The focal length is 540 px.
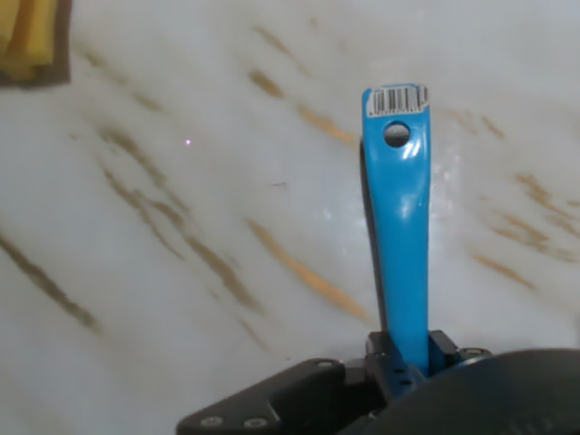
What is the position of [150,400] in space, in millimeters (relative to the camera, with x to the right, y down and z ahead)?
(-63, 83, 250)

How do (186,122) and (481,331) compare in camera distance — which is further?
(186,122)

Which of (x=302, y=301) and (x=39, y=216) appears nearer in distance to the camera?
(x=302, y=301)

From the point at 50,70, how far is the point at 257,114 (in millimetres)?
109

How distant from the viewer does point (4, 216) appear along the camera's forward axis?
0.896ft

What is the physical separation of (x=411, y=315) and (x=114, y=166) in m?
0.165

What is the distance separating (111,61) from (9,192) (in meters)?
0.082

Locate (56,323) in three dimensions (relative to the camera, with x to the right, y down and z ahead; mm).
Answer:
(-109, 50, 262)

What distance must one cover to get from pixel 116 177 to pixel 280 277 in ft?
0.307

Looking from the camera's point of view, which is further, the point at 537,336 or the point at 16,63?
the point at 16,63

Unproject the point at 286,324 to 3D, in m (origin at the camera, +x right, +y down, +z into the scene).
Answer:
(-0.001, 0.048, 0.246)

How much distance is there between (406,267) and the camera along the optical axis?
7.00 inches

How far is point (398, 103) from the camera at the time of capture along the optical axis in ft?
0.595

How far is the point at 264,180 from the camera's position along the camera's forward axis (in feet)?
0.841

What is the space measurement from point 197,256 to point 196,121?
65 mm

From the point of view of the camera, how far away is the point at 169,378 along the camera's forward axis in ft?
0.822

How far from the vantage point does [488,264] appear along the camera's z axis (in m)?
0.237

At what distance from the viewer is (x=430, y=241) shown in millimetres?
242

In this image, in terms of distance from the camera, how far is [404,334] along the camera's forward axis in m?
0.176

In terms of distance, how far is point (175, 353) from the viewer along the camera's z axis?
25.2 centimetres

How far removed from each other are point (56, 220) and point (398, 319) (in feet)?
0.579
